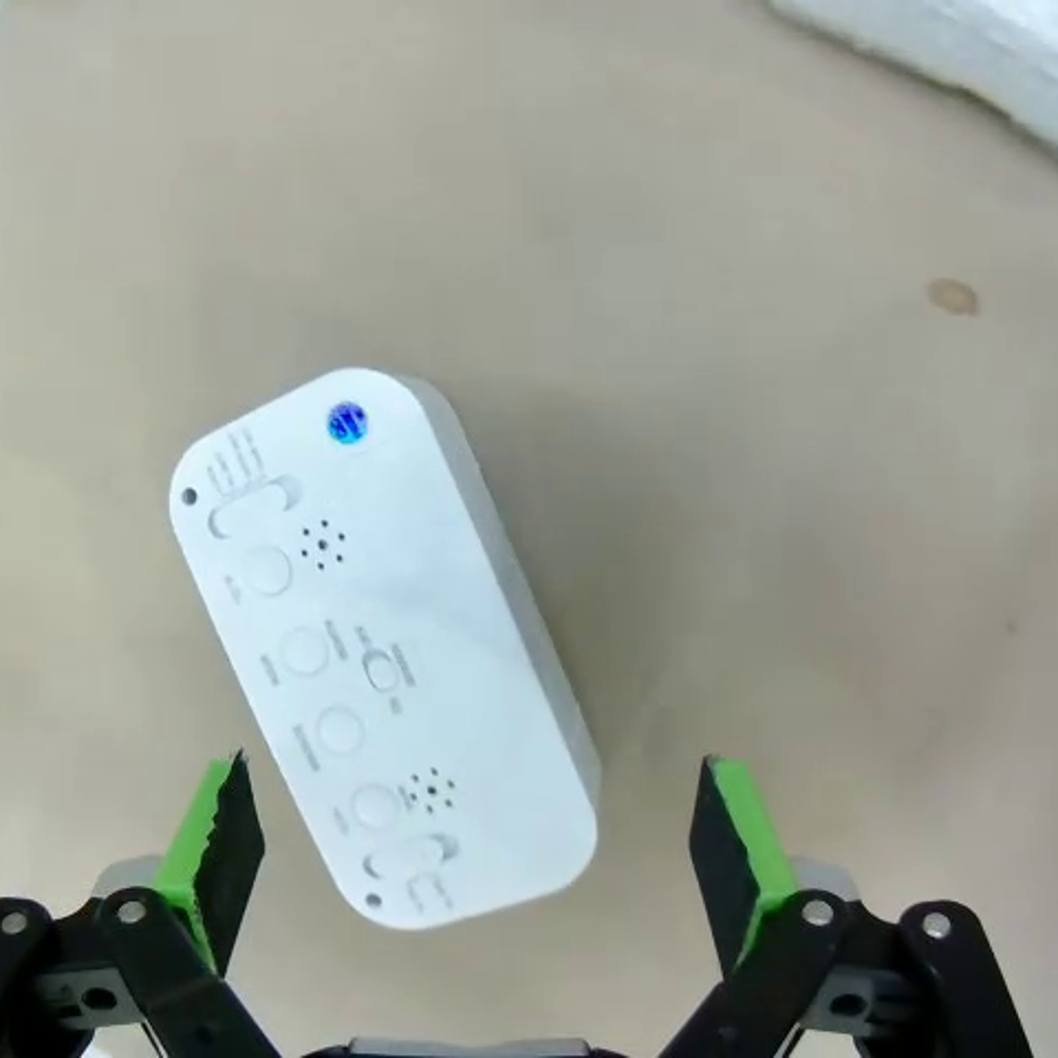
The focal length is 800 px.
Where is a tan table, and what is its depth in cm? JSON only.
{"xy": [783, 441], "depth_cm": 20.3}
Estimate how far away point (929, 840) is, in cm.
20.5
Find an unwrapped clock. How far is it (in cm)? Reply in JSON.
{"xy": [382, 649], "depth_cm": 18.0}
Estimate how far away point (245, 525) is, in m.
0.183
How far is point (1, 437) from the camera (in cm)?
24.8
